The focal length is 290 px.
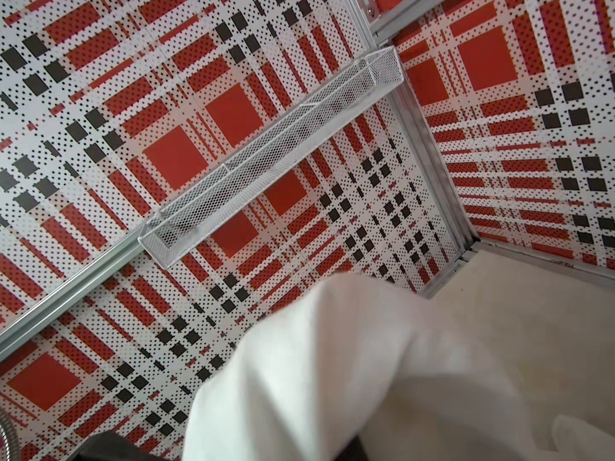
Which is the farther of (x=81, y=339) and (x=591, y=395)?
(x=81, y=339)

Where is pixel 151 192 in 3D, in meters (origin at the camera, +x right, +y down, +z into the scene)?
(-0.252, -0.058, 0.459)

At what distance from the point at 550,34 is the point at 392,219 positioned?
0.37 metres

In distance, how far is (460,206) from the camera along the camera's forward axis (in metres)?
0.66

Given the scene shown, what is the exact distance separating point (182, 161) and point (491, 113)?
0.50 metres

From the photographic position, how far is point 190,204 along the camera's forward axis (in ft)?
1.23

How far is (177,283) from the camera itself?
49.5cm

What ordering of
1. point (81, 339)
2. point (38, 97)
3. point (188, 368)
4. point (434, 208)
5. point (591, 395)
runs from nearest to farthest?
point (591, 395) < point (38, 97) < point (81, 339) < point (188, 368) < point (434, 208)

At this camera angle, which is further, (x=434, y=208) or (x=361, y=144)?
(x=434, y=208)

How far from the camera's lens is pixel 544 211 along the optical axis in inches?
19.49

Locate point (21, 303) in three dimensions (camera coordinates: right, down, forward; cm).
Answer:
(-43.1, 10.2, 42.8)

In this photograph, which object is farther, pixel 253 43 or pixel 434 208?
pixel 434 208

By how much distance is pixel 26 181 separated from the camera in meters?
0.40

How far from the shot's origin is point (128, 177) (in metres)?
0.44

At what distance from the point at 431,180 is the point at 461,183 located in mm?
59

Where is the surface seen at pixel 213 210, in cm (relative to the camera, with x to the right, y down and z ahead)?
(-13.8, -2.7, 41.9)

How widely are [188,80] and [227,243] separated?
25.8cm

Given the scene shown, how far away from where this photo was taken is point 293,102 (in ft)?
1.67

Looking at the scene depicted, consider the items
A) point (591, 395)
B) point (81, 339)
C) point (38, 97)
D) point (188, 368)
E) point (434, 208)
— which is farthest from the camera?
point (434, 208)

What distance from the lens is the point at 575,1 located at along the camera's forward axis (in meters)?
0.30

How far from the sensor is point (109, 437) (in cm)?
19.8

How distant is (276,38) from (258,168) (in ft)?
0.75

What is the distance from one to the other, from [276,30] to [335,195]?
28.9cm
